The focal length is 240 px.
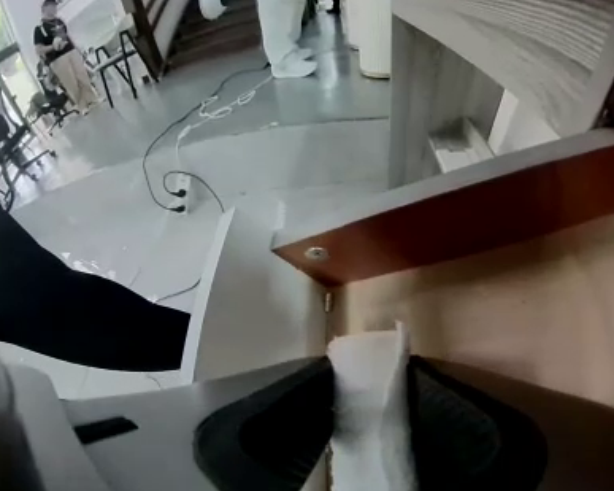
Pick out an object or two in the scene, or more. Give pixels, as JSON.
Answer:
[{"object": "open desk drawer", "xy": [575, 312]}]

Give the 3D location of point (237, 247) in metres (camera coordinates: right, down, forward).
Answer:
(-0.034, 0.001, 0.120)

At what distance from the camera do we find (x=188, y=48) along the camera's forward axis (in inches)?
79.13

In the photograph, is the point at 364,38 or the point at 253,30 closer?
the point at 364,38

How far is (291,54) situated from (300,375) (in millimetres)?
1503

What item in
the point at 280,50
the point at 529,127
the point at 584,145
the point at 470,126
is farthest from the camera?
the point at 280,50

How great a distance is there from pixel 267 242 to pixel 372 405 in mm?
96

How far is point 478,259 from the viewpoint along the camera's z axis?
10.6 cm

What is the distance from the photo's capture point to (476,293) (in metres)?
0.101

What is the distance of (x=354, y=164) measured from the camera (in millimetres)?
879

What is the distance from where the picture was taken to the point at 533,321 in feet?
0.253

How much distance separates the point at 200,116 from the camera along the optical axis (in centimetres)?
101.9

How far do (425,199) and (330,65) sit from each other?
1453mm

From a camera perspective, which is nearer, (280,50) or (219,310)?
(219,310)

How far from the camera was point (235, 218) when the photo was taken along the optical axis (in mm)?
123

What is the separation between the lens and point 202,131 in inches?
36.16

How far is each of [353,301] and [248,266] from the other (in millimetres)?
68

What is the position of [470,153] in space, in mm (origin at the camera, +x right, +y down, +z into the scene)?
(453, -268, 548)
